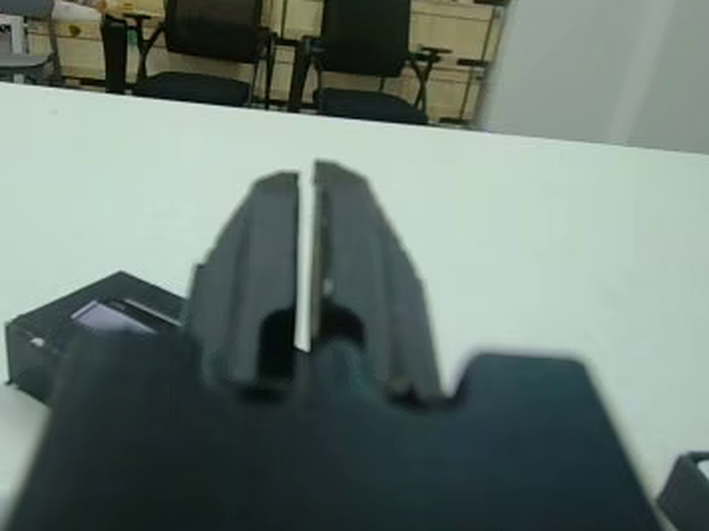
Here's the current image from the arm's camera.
range to point (664,456) (meters) = 0.228
point (482,176) camera range (meters) = 0.548
farther from viewpoint point (602,205) vs point (548,102) = point (548,102)
point (56,138) depth estimate (meters) = 0.474
straight-line distance point (482,176) to point (664,456) (meters) = 0.354
viewer distance to point (690,138) (meters) = 2.439
lens-to-point (572,48) distance (meters) = 2.385
